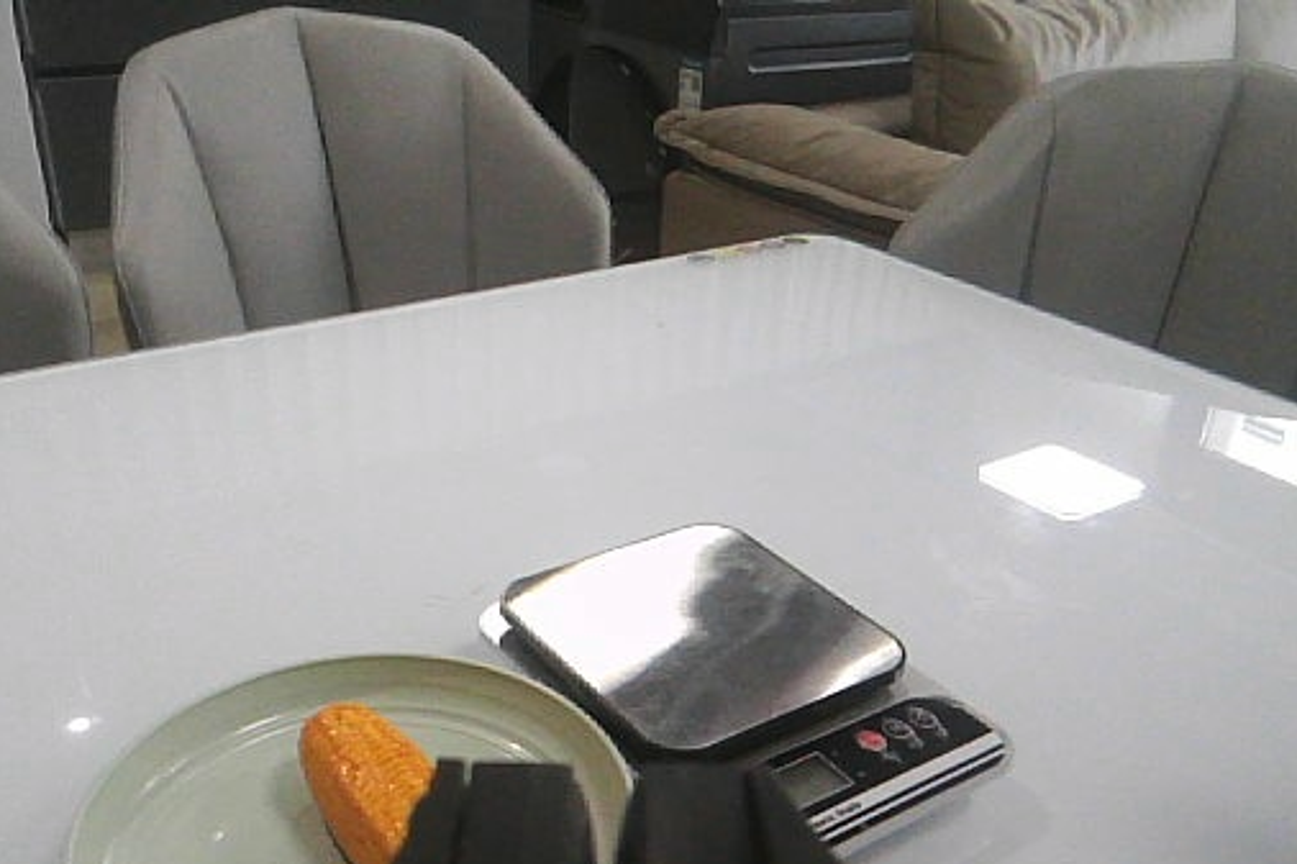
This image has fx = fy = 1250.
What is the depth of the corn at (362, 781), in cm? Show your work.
Actual size ≈ 4.0 cm
Endpoints: (325, 819), (407, 737)
Size in the image = √((407 − 325)² + (819 − 737)²) = 116 px
Distance = focal length × actual size ÷ size in the image = 1250 × 4.0 ÷ 116 = 43.1 cm
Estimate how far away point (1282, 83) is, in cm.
106.5
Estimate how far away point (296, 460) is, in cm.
75.3
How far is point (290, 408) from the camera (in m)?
0.82
